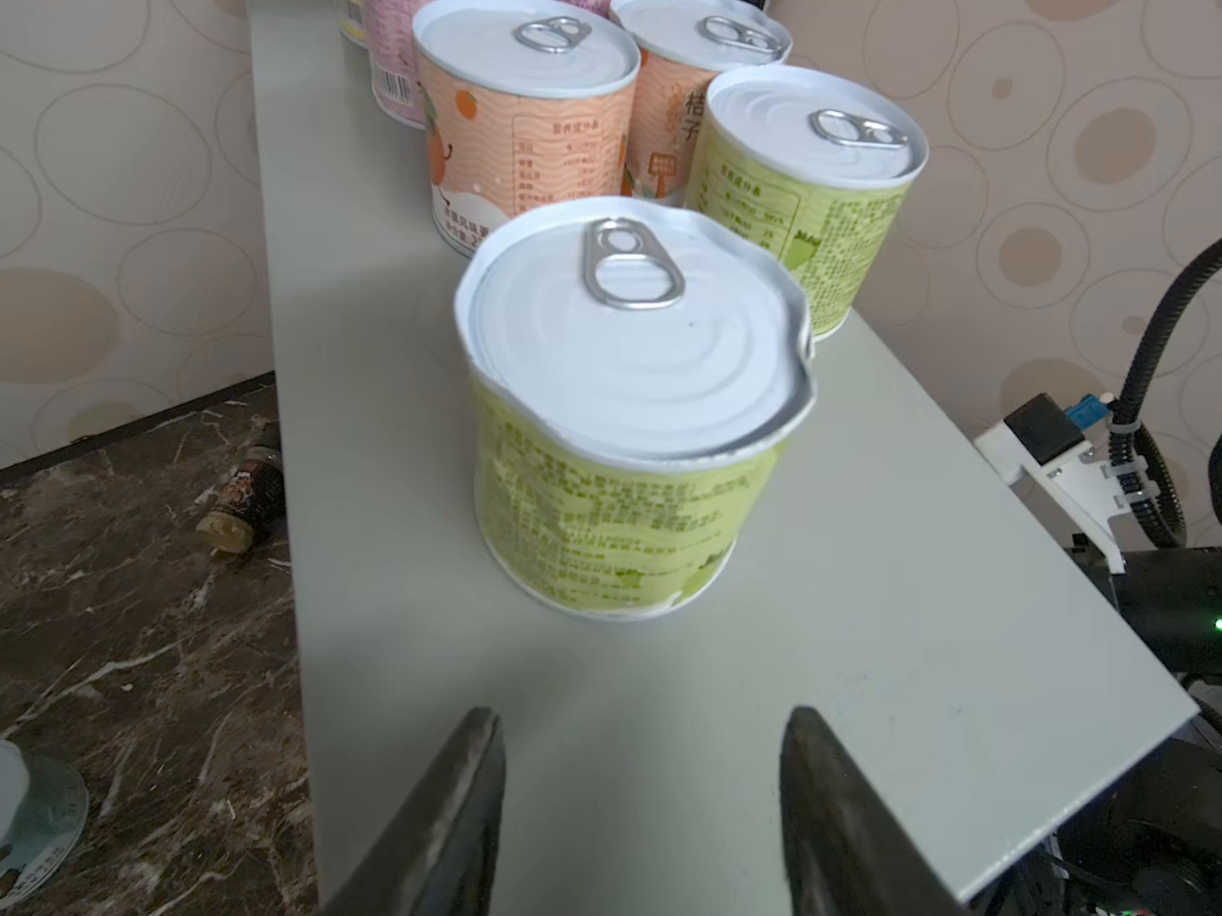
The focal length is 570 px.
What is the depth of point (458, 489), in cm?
15.5
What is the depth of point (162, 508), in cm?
49.3
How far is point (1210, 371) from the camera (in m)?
0.521
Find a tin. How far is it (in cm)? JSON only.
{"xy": [530, 66], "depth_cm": 18.4}
